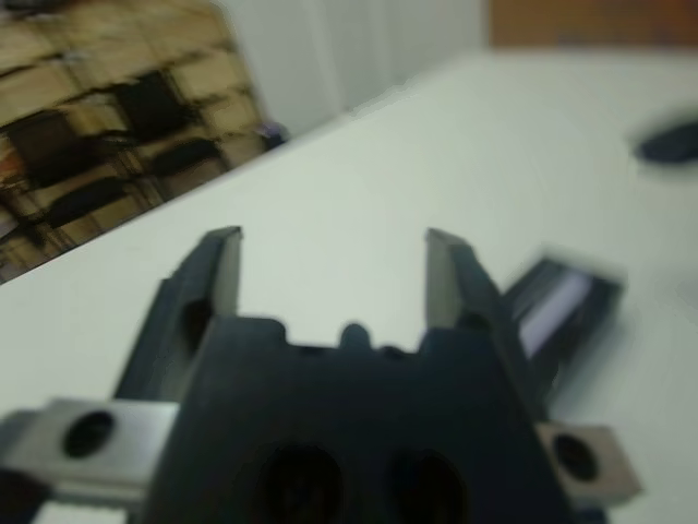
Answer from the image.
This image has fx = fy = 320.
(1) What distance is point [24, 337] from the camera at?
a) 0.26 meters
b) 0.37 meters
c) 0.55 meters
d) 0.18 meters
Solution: b)
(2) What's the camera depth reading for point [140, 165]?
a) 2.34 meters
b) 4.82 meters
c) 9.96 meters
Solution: a)
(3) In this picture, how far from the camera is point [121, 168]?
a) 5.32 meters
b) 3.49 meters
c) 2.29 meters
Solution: c)
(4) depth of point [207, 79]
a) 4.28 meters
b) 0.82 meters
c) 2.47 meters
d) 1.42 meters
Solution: c)
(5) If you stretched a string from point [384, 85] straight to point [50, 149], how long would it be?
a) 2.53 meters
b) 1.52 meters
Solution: a)
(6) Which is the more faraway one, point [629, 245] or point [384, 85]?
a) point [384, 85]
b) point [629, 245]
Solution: a)
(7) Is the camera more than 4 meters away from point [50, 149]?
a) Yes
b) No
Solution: b)
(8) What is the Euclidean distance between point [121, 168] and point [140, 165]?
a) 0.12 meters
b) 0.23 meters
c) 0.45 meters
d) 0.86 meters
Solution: a)
